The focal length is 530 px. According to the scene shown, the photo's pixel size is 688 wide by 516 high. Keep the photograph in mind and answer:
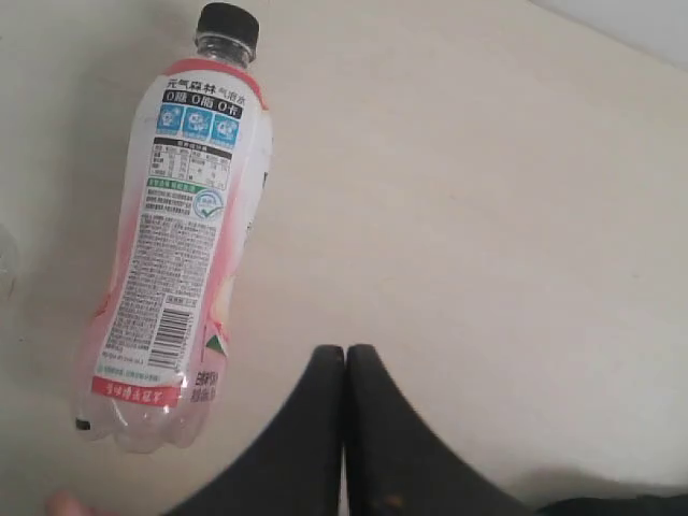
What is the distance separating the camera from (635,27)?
13.59 inches

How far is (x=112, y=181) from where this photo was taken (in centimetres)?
29.7

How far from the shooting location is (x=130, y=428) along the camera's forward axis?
0.739ft

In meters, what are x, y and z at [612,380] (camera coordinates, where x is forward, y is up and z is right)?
(0.337, -0.090, 0.170)

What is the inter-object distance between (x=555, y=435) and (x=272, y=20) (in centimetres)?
30.6

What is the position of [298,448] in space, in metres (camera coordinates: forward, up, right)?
(0.076, -0.030, -0.006)

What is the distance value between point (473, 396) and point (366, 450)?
10.39 inches

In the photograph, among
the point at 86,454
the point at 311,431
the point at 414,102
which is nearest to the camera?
the point at 311,431

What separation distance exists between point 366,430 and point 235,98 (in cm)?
19.6

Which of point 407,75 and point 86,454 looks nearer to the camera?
point 86,454

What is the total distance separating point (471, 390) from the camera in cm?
32.1

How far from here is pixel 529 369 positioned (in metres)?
0.328

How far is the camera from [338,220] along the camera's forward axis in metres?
0.317

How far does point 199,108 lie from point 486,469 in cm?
25.9

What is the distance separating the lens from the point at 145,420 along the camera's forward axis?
22.6cm

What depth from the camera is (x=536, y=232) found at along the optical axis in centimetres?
33.8

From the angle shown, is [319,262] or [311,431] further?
[319,262]

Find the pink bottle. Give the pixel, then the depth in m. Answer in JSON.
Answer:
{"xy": [176, 242], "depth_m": 0.234}
